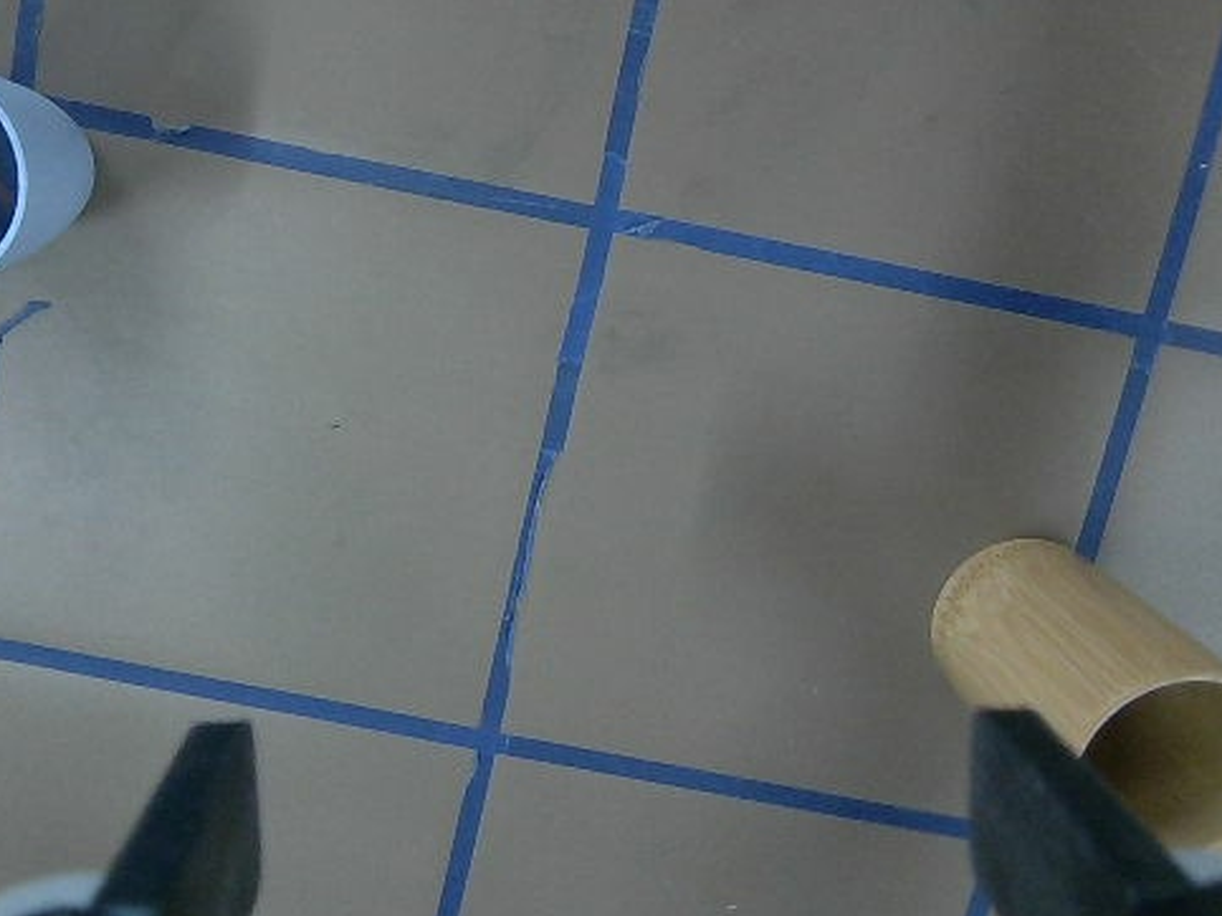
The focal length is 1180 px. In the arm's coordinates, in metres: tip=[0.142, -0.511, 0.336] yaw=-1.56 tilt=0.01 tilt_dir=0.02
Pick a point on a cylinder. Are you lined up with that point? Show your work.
Cylinder: pixel (1033, 628)
Where the gripper would land: (549, 369)
Offset right in the picture ≈ 0.180 m
Offset up in the picture ≈ -0.093 m
Picture right, in the arm's axes = (cos(yaw), sin(yaw)) = (cos(-1.56), sin(-1.56)) = (0.011, -1.000)
Picture up, in the arm's axes = (-sin(yaw), cos(yaw)) = (1.000, 0.011)
Move = offset right × picture right + offset up × picture up = 0.180 × (0.011, -1.000) + (-0.093) × (1.000, 0.011) = (-0.091, -0.181) m
New position = tip + move = (0.142, -0.511) + (-0.091, -0.181) = (0.051, -0.692) m
Length of the move = √((-0.091)² + (-0.181)²) = 0.203 m
Lined up (within 0.02 m)? 0.203 ≥ 0.02, so no
